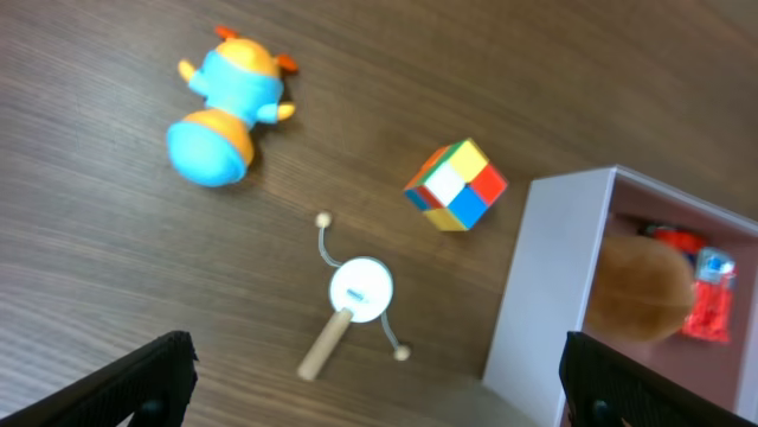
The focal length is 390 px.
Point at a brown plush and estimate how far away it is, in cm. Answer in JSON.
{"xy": [643, 285], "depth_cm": 29.7}
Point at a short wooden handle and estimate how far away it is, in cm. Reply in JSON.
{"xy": [338, 324], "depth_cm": 29.5}
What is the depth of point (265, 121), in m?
0.276
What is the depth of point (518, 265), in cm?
33.6
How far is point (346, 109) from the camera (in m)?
0.316
